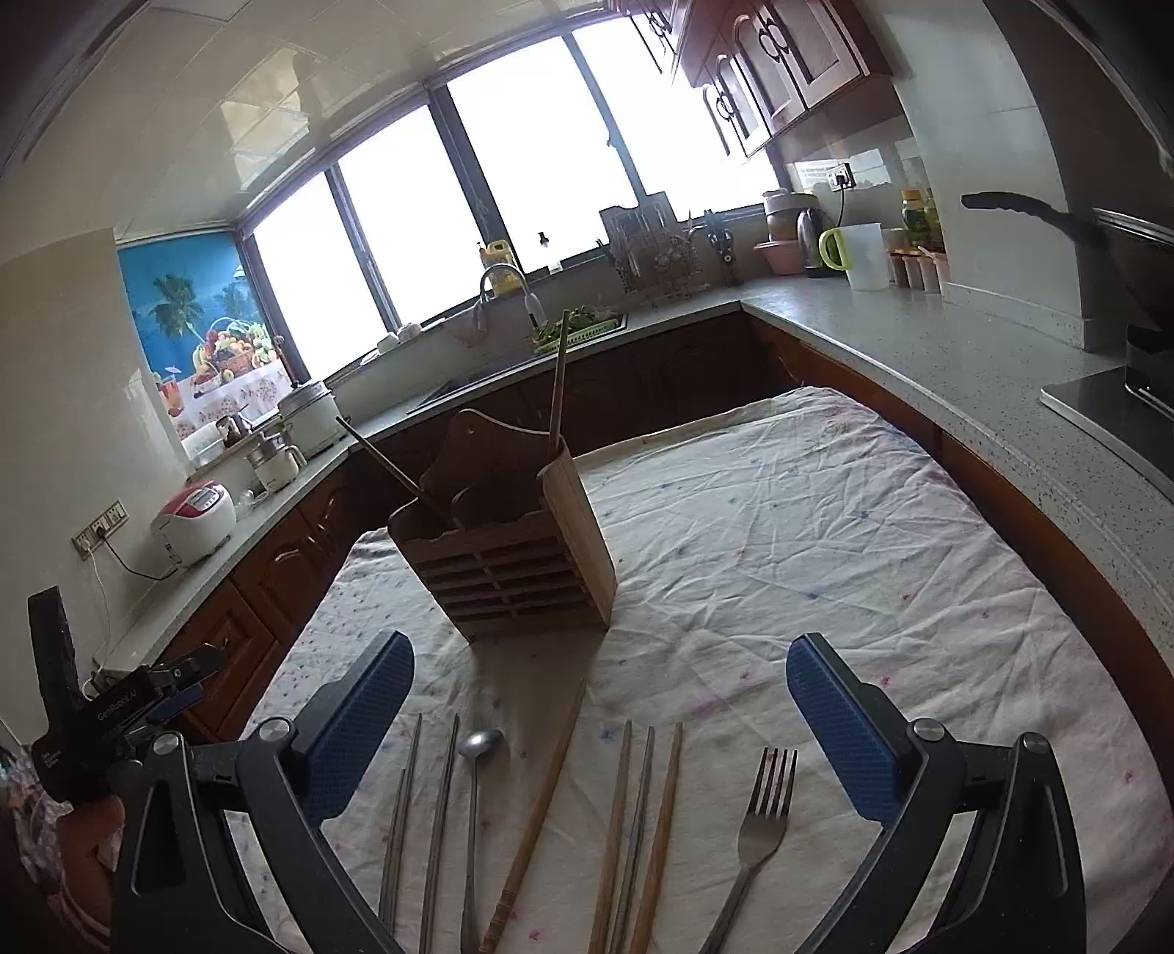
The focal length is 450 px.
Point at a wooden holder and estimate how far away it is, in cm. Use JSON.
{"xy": [523, 561], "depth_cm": 33.0}
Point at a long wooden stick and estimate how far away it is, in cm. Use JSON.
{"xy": [540, 809], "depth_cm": 22.8}
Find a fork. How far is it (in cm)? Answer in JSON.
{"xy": [764, 826], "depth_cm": 17.7}
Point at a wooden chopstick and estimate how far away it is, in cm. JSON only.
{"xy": [621, 780], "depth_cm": 23.3}
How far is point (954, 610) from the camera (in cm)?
22.5
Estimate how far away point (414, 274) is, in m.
1.862
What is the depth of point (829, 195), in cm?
121.4
